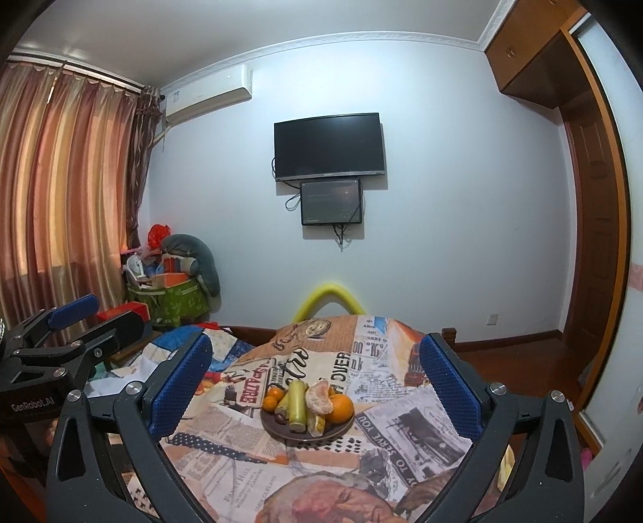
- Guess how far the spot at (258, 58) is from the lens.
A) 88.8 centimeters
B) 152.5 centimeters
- B) 152.5 centimeters
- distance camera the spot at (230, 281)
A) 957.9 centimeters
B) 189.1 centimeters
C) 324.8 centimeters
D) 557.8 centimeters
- B) 189.1 centimeters
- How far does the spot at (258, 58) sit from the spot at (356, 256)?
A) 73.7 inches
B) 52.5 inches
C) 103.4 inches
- A) 73.7 inches
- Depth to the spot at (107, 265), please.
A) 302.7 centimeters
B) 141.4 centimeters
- B) 141.4 centimeters
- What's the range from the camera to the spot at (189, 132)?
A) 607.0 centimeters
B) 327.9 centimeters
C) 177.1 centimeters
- C) 177.1 centimeters
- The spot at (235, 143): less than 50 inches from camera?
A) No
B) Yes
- A) No
